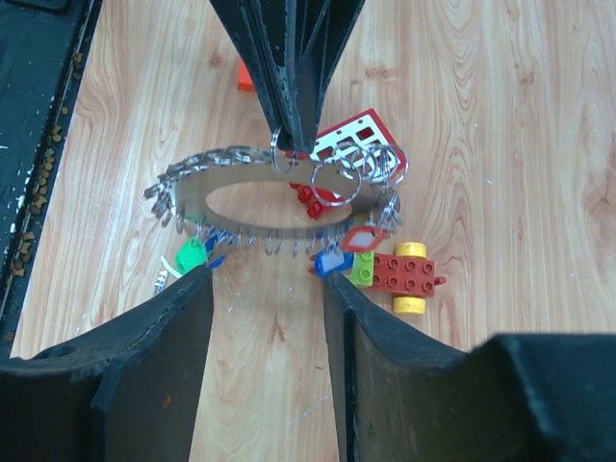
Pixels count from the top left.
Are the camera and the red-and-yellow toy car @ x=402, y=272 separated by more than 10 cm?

Yes.

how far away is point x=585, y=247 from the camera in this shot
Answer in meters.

0.447 m.

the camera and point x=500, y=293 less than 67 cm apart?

Yes.

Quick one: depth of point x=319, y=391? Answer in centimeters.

34.7 cm.

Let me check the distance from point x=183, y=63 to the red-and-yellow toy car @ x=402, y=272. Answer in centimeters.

28.3 cm.

